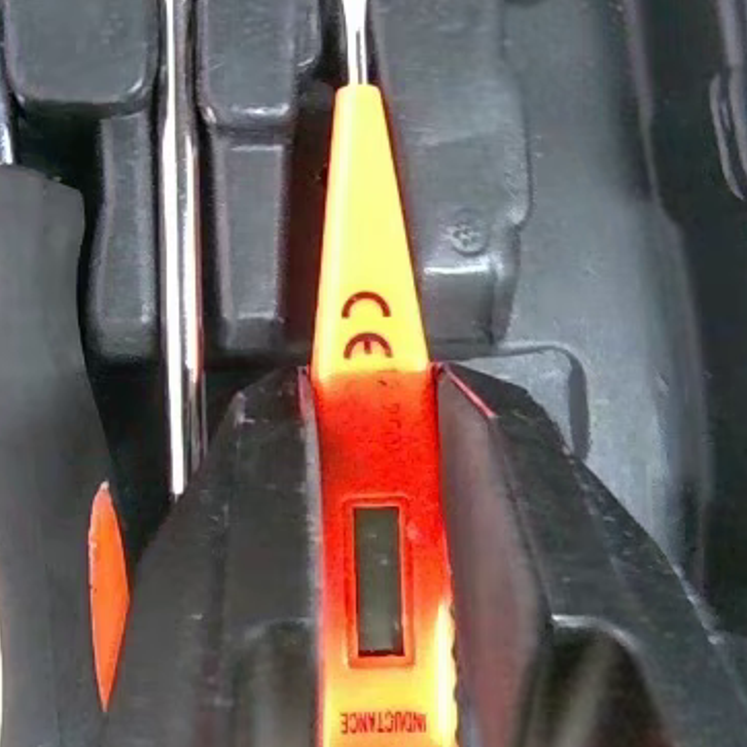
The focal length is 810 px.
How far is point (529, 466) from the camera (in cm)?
7.5
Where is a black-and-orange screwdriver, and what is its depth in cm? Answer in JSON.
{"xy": [11, 536], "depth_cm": 8.8}
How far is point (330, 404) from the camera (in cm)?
9.4
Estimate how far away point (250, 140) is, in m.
0.100
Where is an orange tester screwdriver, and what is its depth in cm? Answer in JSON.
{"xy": [367, 266], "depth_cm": 9.6}
